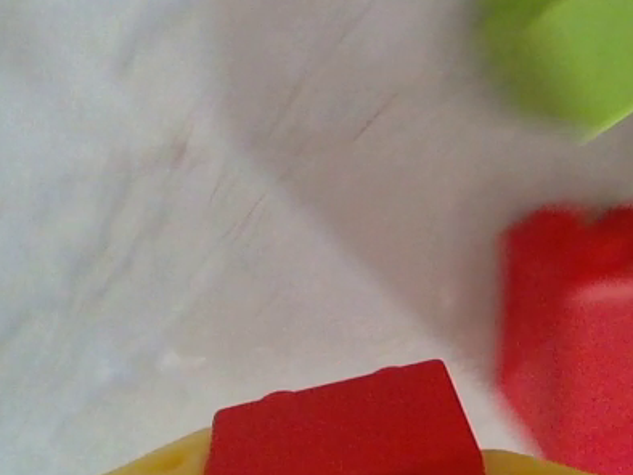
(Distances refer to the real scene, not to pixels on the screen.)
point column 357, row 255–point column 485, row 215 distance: 1.0 inches.
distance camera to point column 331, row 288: 4.9 inches.
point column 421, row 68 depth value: 4.5 inches.
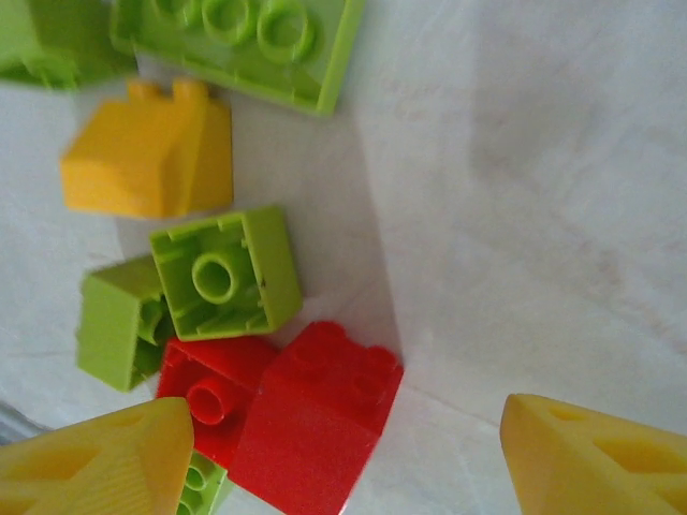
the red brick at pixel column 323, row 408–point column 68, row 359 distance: 5.1 inches.
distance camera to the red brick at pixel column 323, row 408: 3.8 inches.
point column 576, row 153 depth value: 3.8 inches.
